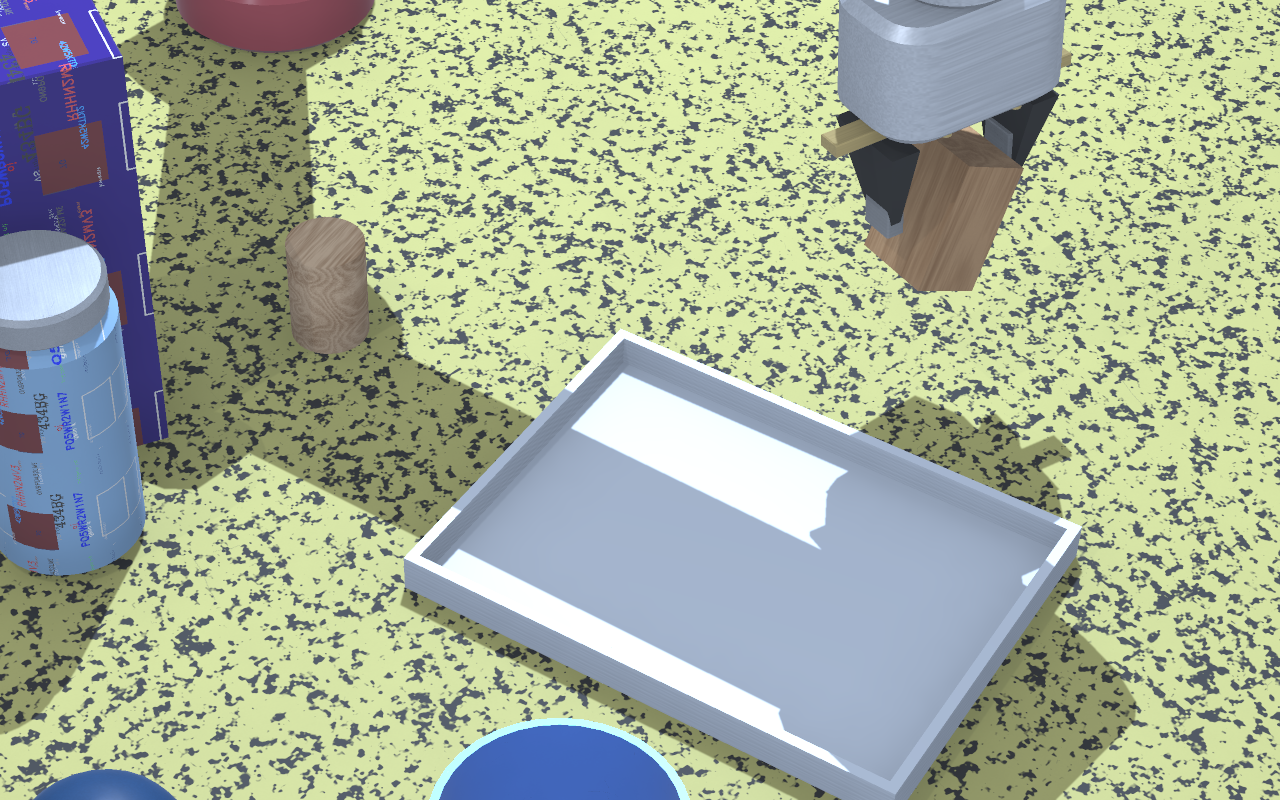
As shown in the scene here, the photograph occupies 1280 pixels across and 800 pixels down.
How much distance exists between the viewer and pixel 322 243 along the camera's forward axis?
116.8 centimetres

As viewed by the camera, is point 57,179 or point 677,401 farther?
point 677,401

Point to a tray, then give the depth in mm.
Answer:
[748,568], 1099 mm

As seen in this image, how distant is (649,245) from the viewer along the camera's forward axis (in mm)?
1249

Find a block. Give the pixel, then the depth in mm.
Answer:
[950,213], 1102 mm

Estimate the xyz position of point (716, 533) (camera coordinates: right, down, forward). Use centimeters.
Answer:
(3.1, 5.4, 111.3)

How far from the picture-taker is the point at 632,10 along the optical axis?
1384 millimetres

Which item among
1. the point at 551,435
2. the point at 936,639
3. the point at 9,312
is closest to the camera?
the point at 9,312

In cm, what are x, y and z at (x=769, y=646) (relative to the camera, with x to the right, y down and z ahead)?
(5.0, 9.6, 106.9)

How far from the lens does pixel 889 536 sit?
111.4 centimetres

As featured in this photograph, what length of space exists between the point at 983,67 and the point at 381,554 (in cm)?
30.7

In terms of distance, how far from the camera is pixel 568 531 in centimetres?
111.1

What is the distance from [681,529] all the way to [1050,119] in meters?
0.338

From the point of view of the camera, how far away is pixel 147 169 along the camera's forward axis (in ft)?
4.195

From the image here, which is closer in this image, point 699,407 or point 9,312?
point 9,312

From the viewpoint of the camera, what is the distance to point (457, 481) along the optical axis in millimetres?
1134

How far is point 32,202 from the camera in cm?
103.9

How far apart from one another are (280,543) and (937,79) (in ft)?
1.052

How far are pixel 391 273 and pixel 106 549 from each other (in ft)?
0.699
